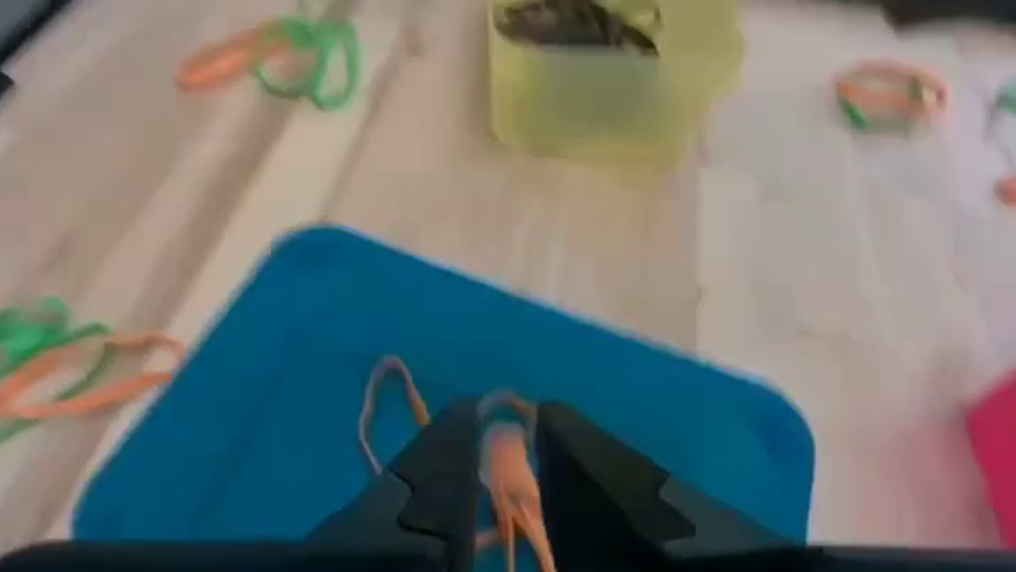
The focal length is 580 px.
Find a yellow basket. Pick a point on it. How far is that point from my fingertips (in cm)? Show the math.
Where the fingertips would meet: pixel (513, 419), depth ≈ 10.9 cm
Yellow basket: pixel (593, 105), depth ≈ 29.3 cm
Forward = object depth − fingertip depth = 29.3 − 10.9 = 18.4 cm
Right of the fingertips ≈ 5.9 cm
Down from the fingertips ≈ -12.9 cm
Distance = √(forward² + right² + down²) = √(18.4² + 5.9² + (-12.9)²) = 23.2 cm
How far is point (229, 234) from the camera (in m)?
0.286
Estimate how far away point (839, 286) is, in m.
0.284
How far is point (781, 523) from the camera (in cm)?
16.3
